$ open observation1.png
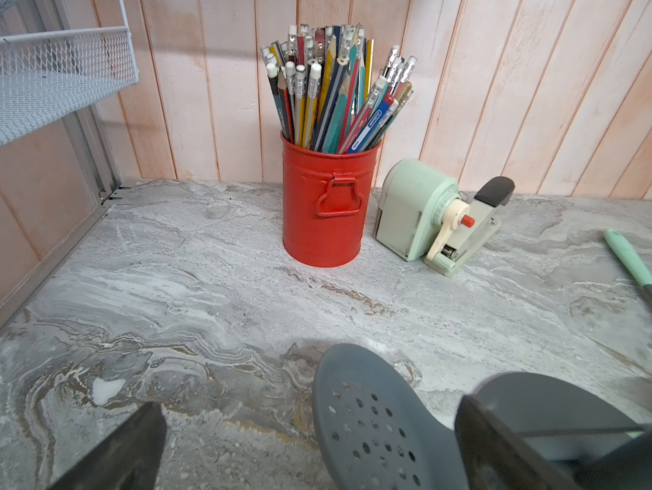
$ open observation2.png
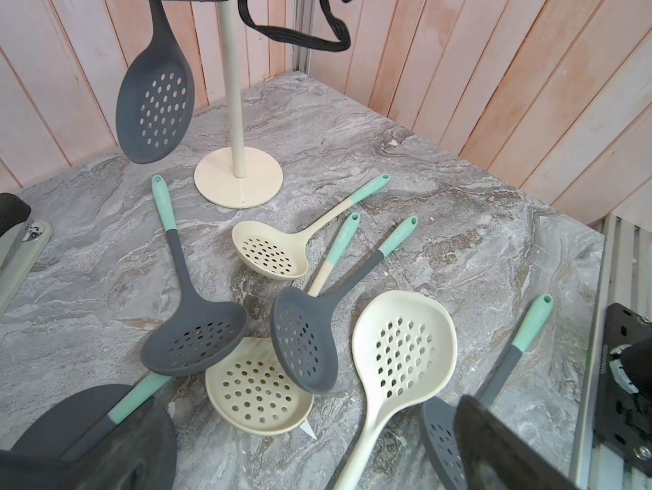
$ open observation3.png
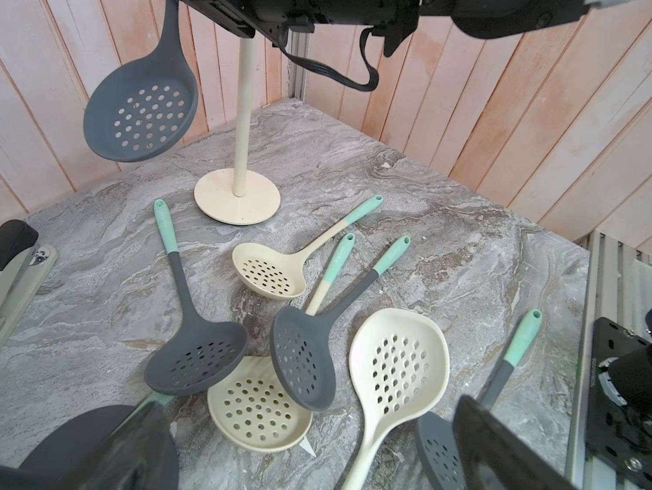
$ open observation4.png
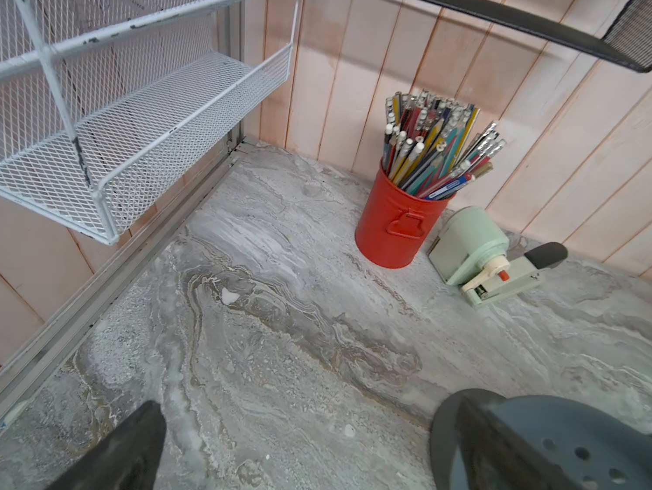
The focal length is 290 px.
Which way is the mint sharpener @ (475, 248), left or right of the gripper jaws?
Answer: Right
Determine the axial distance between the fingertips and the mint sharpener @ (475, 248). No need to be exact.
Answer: 9 in
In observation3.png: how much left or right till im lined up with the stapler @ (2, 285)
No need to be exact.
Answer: 13 in to the left
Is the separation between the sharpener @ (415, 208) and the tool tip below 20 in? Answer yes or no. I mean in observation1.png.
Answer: Yes
